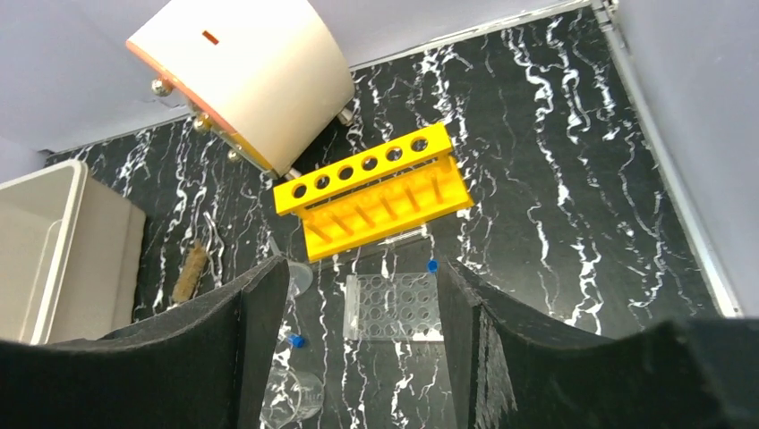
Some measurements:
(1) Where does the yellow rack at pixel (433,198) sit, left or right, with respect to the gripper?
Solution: Right.
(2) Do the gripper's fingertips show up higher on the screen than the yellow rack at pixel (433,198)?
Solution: No.
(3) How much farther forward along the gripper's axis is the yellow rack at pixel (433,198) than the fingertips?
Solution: 26.6 cm.
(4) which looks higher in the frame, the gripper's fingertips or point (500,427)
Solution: The gripper's fingertips.
